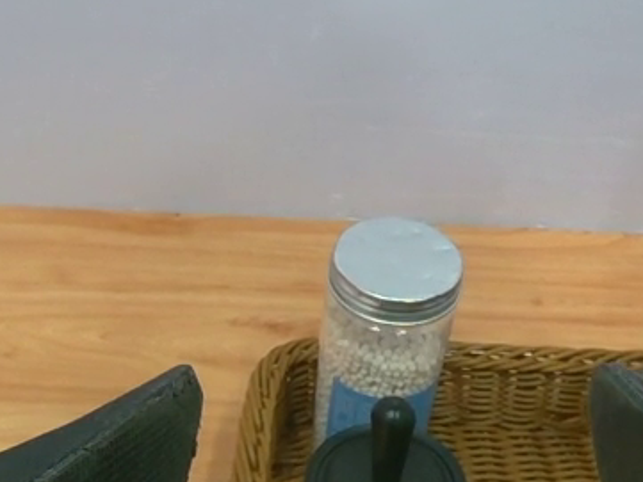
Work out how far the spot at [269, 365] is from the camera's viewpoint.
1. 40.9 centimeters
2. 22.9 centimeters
1. 40.9 centimeters
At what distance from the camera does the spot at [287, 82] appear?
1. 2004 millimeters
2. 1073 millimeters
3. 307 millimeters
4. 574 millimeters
4. 574 millimeters
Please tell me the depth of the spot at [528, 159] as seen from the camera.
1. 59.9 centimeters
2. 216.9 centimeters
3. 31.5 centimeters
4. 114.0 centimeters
1. 59.9 centimeters
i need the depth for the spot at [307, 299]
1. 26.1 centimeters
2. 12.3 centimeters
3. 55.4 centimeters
3. 55.4 centimeters
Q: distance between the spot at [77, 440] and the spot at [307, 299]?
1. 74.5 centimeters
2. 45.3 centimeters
2. 45.3 centimeters
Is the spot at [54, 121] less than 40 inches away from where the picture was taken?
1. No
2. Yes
2. Yes
